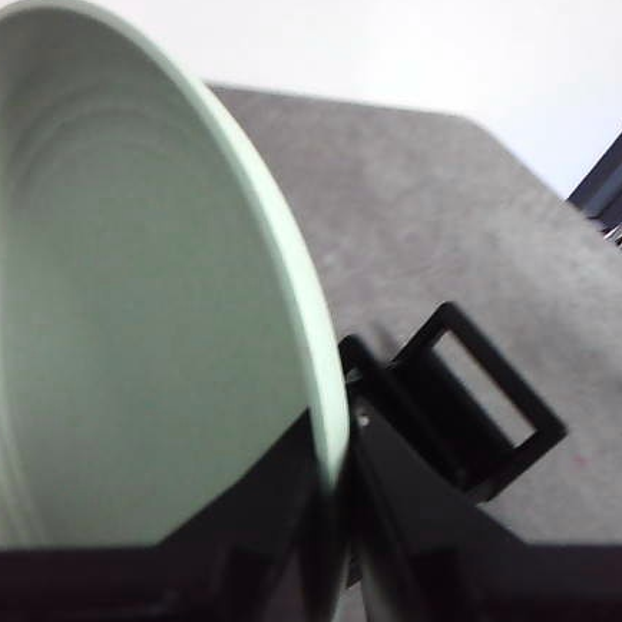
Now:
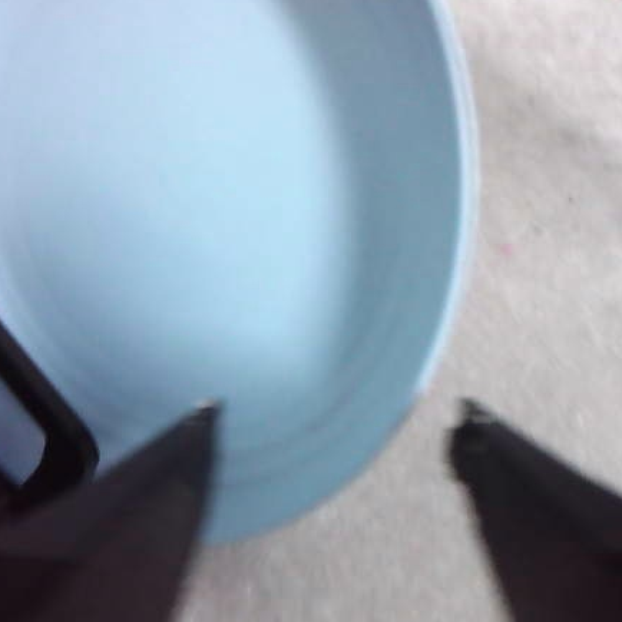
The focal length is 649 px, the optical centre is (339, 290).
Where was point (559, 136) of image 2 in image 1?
[615, 385]
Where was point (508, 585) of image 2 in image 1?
on the gripper
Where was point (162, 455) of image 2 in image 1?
on the gripper
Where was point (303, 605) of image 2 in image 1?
out of view
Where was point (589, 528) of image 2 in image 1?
on the gripper
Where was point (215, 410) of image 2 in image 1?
on the gripper
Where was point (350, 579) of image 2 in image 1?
out of view
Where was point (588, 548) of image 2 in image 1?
on the gripper
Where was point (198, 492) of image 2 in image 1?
on the gripper
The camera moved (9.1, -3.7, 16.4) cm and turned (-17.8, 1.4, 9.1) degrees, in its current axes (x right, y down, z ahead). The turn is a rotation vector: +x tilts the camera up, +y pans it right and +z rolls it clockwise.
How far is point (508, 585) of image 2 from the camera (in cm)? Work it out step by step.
Same point in image 1: it moves with the camera, so can't triangulate
Depth ≈ 10.8 cm
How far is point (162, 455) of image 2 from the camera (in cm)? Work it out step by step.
Same point in image 1: it moves with the camera, so can't triangulate
Depth ≈ 10.5 cm
